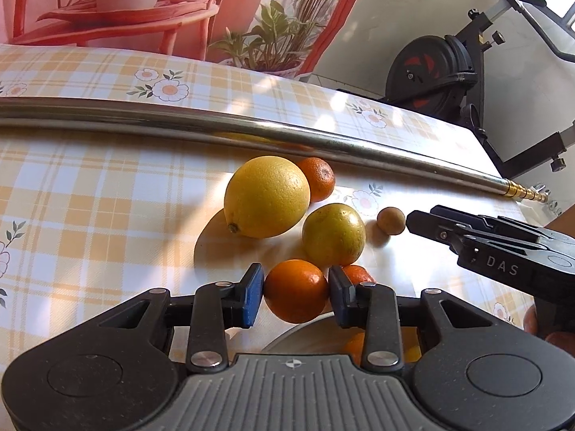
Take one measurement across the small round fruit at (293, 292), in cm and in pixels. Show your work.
Physical span ≈ 3.0 cm
Edge pixels: (273, 313), (318, 268)
Span in the image = √((318 - 273)² + (313 - 268)²) = 64 px
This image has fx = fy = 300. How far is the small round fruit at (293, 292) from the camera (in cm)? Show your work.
Distance = focal length · physical span / span in the image = 300 · 3.0 / 64 = 14.1 cm
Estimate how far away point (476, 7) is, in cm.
106.5
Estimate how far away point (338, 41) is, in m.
1.258
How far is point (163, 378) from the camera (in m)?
0.050
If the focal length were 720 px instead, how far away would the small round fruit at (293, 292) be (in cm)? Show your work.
Distance = focal length · physical span / span in the image = 720 · 3.0 / 64 = 33.8 cm
